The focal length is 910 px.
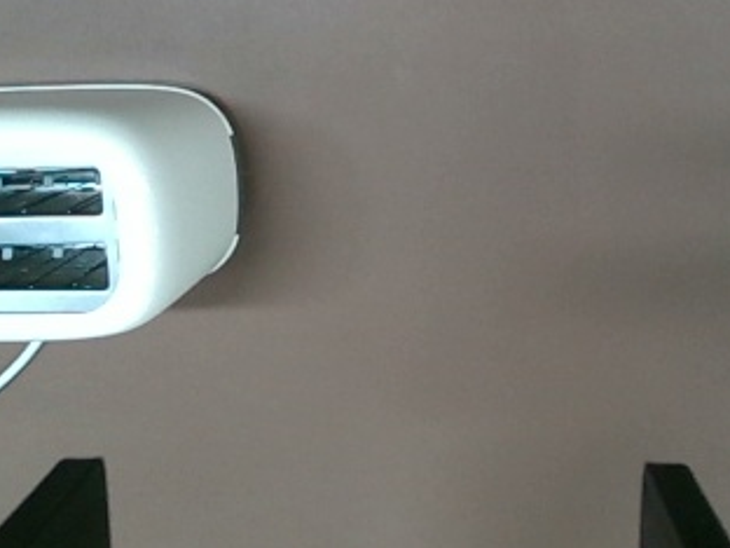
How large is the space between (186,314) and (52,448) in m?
0.15

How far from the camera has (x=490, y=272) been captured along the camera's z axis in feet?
2.09

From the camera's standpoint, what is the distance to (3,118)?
0.50 metres

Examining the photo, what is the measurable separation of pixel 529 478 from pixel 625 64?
306mm

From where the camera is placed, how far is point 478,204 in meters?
0.63

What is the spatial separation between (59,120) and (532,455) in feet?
1.30

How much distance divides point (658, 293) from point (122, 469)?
1.366 feet

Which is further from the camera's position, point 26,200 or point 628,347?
point 628,347

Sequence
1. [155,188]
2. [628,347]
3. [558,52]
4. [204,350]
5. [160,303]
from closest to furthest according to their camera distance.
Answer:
[155,188]
[160,303]
[558,52]
[628,347]
[204,350]

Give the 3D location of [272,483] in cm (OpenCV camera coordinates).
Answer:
(-6.7, 15.4, 70.0)

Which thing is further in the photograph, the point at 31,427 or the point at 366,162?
the point at 31,427

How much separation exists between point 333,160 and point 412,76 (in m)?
0.08

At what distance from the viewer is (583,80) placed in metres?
0.59

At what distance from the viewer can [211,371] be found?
68.3 cm

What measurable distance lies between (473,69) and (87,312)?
289 mm

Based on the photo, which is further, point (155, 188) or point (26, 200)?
point (26, 200)

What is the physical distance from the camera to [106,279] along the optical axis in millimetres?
524

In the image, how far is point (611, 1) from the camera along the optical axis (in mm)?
578

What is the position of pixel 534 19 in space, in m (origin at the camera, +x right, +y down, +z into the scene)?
(0.114, -0.170, 0.588)

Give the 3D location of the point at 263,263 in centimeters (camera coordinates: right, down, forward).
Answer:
(-7.2, -0.9, 65.7)

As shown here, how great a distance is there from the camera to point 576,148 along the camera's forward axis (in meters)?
0.61

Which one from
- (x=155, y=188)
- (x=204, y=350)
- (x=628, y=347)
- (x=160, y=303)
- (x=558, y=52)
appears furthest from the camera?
(x=204, y=350)

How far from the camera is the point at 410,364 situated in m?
0.66
